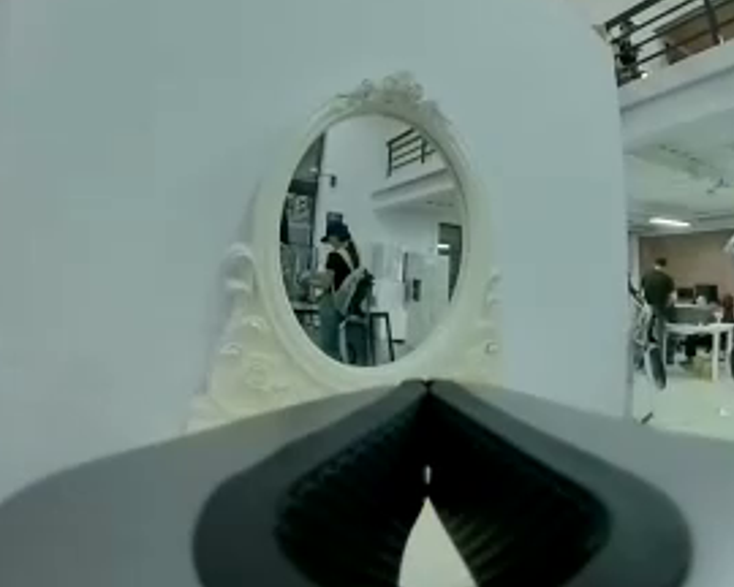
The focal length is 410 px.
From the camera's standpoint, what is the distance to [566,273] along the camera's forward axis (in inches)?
42.70

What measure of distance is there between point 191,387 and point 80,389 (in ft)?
0.676

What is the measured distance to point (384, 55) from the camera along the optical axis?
2.783ft

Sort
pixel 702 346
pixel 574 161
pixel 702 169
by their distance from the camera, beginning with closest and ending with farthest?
pixel 574 161 → pixel 702 169 → pixel 702 346

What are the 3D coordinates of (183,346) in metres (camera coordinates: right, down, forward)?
(-0.339, 0.108, 0.763)

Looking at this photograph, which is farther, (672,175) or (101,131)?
(672,175)

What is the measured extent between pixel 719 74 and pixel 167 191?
126.76 inches

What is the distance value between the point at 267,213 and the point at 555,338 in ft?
2.684

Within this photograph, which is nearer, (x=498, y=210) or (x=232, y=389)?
(x=232, y=389)

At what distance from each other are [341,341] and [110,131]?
2.013 ft

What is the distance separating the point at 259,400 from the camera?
77.2cm

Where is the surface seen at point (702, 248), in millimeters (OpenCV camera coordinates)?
(5393, -428, 5397)

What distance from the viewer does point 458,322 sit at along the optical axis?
934 millimetres

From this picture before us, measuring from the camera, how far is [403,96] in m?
0.813

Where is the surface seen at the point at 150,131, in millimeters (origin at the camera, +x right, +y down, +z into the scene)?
(-424, -288, 705)

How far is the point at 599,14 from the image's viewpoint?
170.38 inches

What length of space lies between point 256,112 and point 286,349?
1.542 feet

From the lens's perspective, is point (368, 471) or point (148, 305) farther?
point (148, 305)

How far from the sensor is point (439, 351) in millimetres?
911

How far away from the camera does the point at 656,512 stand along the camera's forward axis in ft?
0.175

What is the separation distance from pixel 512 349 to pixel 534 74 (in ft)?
2.604

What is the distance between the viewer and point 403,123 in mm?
876

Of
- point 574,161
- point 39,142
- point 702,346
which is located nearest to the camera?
point 39,142
